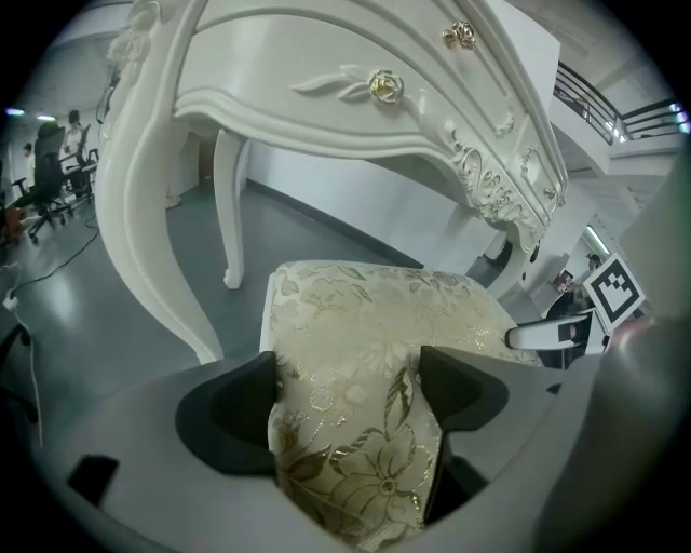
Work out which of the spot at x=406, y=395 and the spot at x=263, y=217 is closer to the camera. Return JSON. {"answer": "spot at x=406, y=395"}
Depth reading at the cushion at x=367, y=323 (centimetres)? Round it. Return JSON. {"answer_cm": 11}
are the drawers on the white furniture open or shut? They look shut
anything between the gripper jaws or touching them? The cream floral-patterned cushioned seat is between the jaws, but it's not clear if it's actually gripped.
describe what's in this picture A fisheye wrist view of a gripper by a floral-upholstered seat in front of an ornate white table with curved legs, with office chairs and people in the background.
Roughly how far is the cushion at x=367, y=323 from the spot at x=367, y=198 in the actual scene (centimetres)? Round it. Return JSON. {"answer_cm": 116}
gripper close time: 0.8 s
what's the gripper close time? The gripper close time is 0.8 s.
